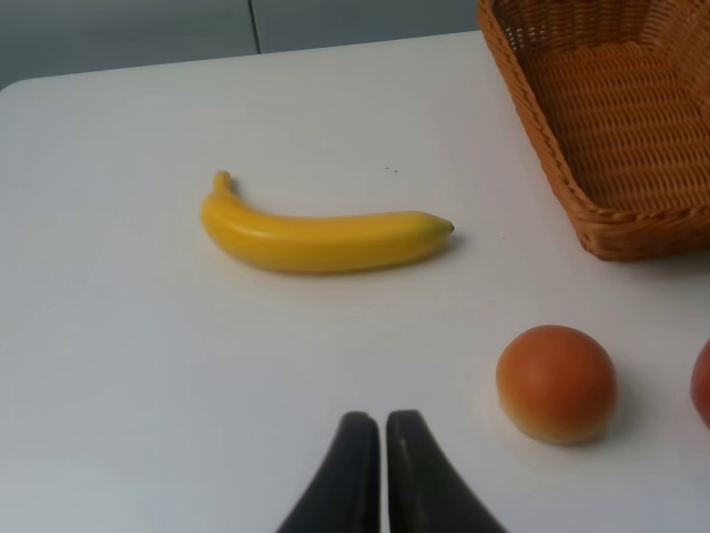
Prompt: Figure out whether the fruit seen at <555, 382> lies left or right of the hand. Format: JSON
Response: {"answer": "right"}

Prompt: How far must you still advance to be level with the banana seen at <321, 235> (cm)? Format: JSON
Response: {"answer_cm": 32.7}

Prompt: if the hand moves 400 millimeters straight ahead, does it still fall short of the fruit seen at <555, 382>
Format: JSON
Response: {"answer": false}

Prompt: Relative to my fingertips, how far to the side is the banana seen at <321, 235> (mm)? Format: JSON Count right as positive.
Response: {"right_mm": -29}

